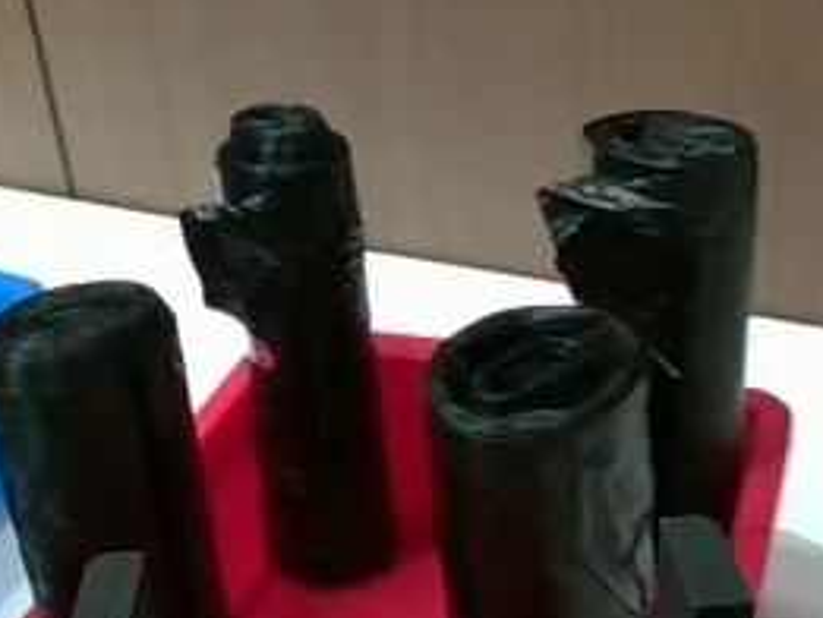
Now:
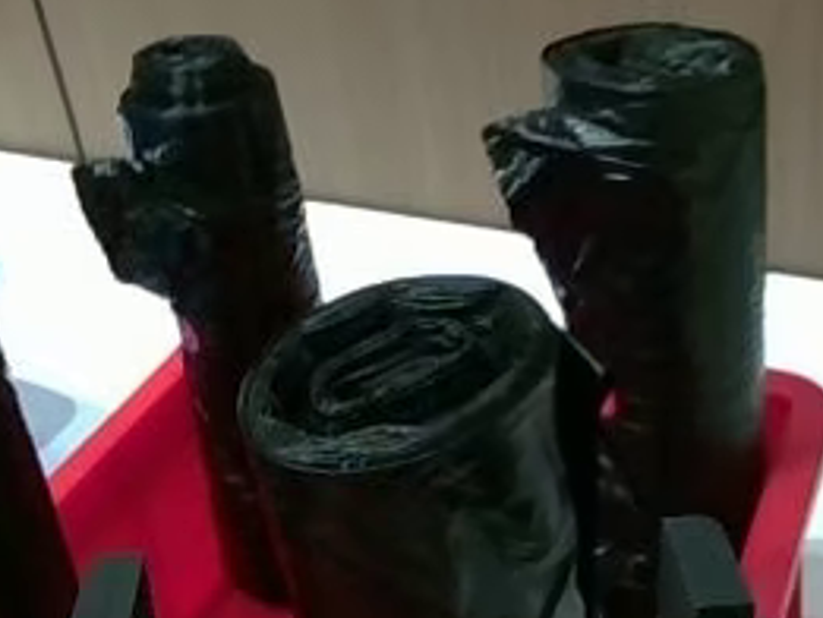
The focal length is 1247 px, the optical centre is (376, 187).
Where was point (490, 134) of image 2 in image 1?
[542, 195]
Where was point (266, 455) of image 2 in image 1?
[454, 430]
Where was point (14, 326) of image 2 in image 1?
hidden
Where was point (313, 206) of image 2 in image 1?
hidden
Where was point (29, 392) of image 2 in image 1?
hidden
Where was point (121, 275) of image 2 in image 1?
[210, 303]
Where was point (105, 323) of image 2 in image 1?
hidden
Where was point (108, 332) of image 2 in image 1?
hidden
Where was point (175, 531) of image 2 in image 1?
[237, 521]
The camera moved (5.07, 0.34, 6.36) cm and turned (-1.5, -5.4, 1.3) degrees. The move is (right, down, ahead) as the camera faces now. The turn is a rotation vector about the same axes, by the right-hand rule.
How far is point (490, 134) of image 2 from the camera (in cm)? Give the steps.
In image 1: (542, 195)
Lens distortion: small
With the camera's turn undone = (542, 195) rotated by (1.5, 5.4, -1.3) degrees = (663, 157)
Disparity in x = 663 − 490 = 173 px
Pixels from centre = 663 − 376 = 287 px
Depth = (focal length × move right − pixels from centre × move ahead) ÷ disparity = (1247 × 5.07 − 287 × 6.36) ÷ 173 = (6322.29 − 1825.32) ÷ 173 = 4496.97 ÷ 173 = 26.0 cm
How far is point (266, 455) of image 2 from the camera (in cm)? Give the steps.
In image 1: (454, 430)
Lens distortion: small
With the camera's turn undone = (454, 430) rotated by (1.5, 5.4, -1.3) degrees = (578, 395)
Disparity in x = 578 − 266 = 312 px
Pixels from centre = 578 − 376 = 202 px
Depth = (focal length × move right − pixels from centre × move ahead) ÷ disparity = (1247 × 5.07 − 202 × 6.36) ÷ 312 = (6322.29 − 1284.72) ÷ 312 = 5037.57 ÷ 312 = 16.1 cm
